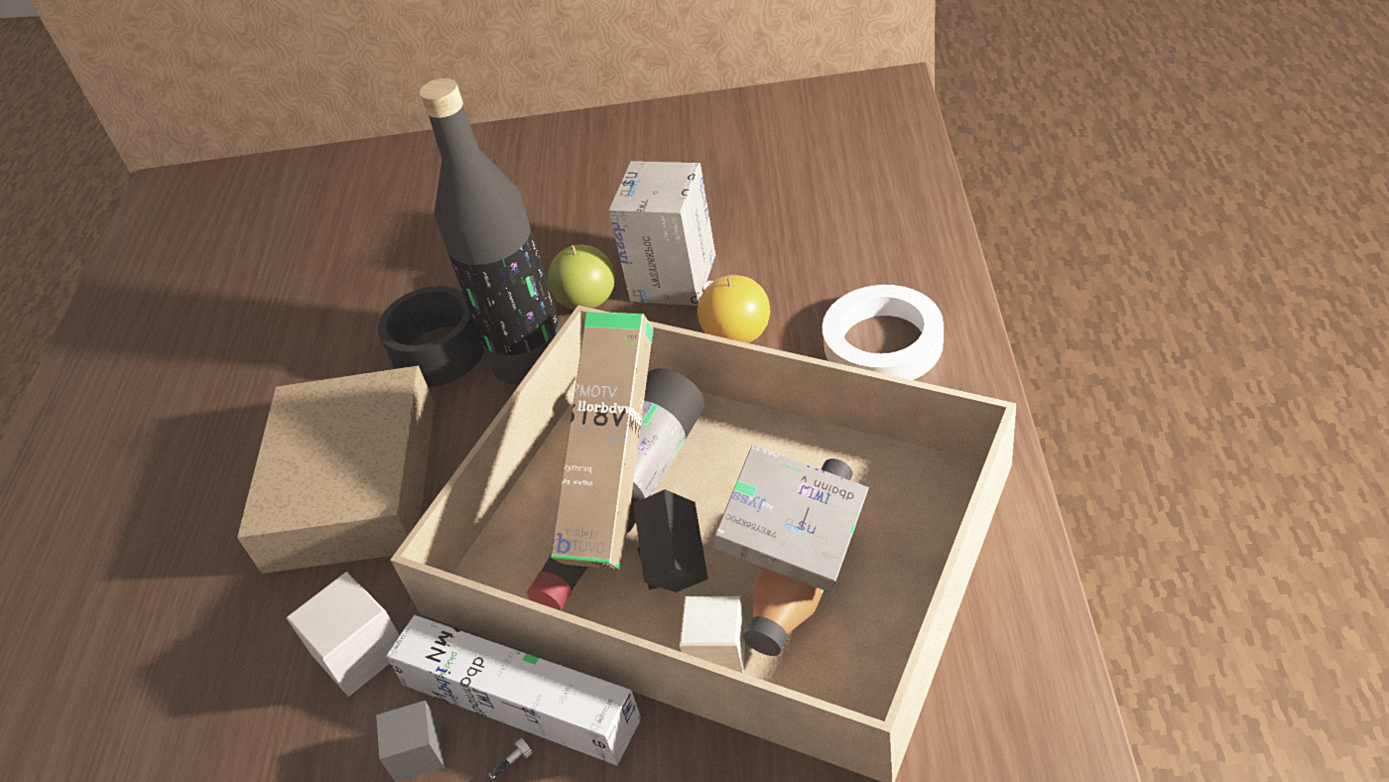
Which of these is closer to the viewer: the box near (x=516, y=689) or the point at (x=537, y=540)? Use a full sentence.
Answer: Of the box near (x=516, y=689) and the point at (x=537, y=540), nearest the camera position is the box near (x=516, y=689).
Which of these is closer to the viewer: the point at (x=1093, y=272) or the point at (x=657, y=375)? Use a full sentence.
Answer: Of the point at (x=1093, y=272) and the point at (x=657, y=375), nearest the camera position is the point at (x=657, y=375).
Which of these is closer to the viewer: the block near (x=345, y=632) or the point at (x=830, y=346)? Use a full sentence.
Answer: Of the block near (x=345, y=632) and the point at (x=830, y=346), nearest the camera position is the block near (x=345, y=632).
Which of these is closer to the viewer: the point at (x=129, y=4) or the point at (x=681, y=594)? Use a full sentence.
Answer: Of the point at (x=129, y=4) and the point at (x=681, y=594), nearest the camera position is the point at (x=681, y=594).
